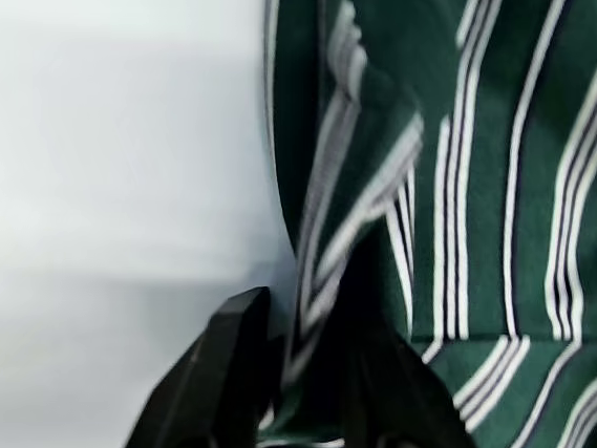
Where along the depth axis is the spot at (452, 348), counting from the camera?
9.5 cm
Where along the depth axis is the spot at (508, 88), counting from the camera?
9.5 cm
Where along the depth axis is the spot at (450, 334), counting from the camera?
9.4 cm
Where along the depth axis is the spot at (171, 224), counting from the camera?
8.6 cm
